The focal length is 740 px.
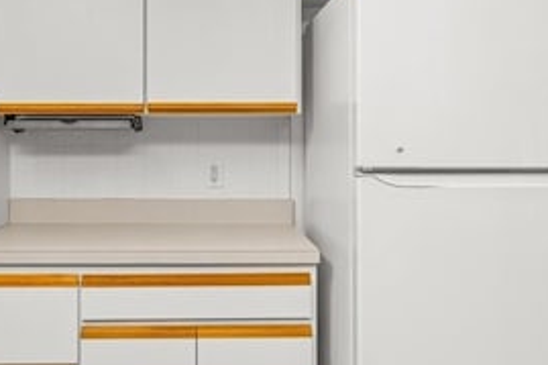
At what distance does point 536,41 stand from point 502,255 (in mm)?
588

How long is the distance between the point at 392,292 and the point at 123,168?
136cm

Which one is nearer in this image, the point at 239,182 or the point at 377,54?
the point at 377,54

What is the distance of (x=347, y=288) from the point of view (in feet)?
7.11

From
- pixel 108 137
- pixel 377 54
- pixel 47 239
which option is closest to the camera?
pixel 377 54

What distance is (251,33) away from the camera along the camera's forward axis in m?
2.71

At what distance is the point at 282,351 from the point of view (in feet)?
7.81

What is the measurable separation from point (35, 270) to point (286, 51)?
3.84 ft

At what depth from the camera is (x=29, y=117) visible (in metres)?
2.73

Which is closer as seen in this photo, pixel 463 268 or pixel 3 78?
pixel 463 268

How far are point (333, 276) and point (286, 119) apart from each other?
850 millimetres

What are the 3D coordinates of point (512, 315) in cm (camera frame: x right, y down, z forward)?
(65, 36, 207)

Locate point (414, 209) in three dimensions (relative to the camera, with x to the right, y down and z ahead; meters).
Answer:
(0.38, 0.07, 2.05)

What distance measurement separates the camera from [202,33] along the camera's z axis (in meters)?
2.70

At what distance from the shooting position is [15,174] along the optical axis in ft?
9.70

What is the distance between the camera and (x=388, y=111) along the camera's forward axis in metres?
2.03

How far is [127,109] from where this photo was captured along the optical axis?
269cm

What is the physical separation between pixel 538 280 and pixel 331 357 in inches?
28.1

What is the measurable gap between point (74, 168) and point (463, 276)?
1640 millimetres

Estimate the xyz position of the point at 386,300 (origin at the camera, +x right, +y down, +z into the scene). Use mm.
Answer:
(303, 320, 2055)

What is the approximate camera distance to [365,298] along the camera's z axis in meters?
2.05

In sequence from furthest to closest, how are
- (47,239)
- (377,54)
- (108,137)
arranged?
(108,137) → (47,239) → (377,54)
